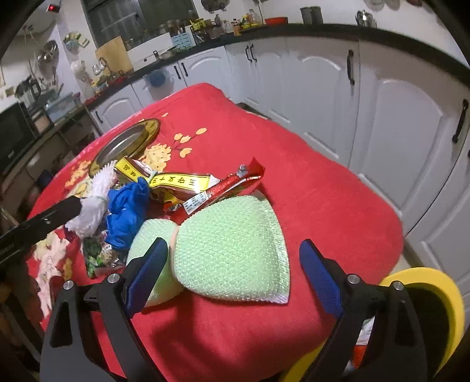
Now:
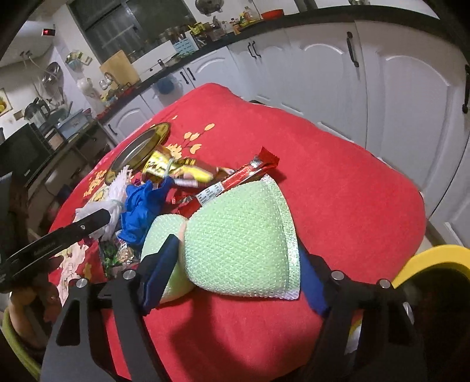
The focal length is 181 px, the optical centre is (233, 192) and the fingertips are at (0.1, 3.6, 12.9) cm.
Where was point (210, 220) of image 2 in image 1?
[204, 227]
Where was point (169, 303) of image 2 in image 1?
[157, 306]
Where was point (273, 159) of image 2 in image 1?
[260, 169]
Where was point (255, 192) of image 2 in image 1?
[248, 205]
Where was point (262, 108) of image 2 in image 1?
[255, 119]
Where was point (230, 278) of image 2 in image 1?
[224, 281]
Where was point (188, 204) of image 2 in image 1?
[178, 209]
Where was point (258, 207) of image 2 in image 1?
[251, 218]
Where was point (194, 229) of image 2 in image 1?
[186, 234]
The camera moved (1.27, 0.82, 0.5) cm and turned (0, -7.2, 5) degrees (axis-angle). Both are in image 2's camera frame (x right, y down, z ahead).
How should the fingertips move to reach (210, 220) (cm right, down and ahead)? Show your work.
Match in image 1: (204, 227)
Lens distortion: small
With the camera's turn undone = (204, 227) rotated by (0, 7.2, -5) degrees = (230, 228)
Disparity in x = 230 − 210 = 20 px
Pixels from centre = 230 − 233 = -3 px
Depth = (focal length × move right − pixels from centre × move ahead) ÷ disparity = (181 × 1.27 − (-3) × 0.5) ÷ 20 = (229.87 − (-1.5)) ÷ 20 = 231.37 ÷ 20 = 11.6 cm
Right of the camera = (x − centre x) × depth ÷ focal length = (210 − 233) × 11.6 ÷ 181 = -1.5 cm
Down from the camera = (y − centre y) × depth ÷ focal length = (220 − 192) × 11.6 ÷ 181 = 1.8 cm
From the fingertips = (right, down, depth) − fingertips = (-1.5, 1.8, 11.6) − (0.1, 3.6, 12.9) = (-1.6, -1.8, -1.3) cm
Between the fingers? no
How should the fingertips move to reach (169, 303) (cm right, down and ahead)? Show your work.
Match in image 1: (157, 306)
Lens distortion: too large to triangulate
Depth by eye ≈ 11.9 cm
Right of the camera ≈ -5.1 cm
Down from the camera ≈ 8.9 cm
From the fingertips = (right, down, depth) − fingertips = (-5.1, 8.9, 11.9) − (0.1, 3.6, 12.9) = (-5.2, 5.3, -1.0) cm
Between the fingers? no
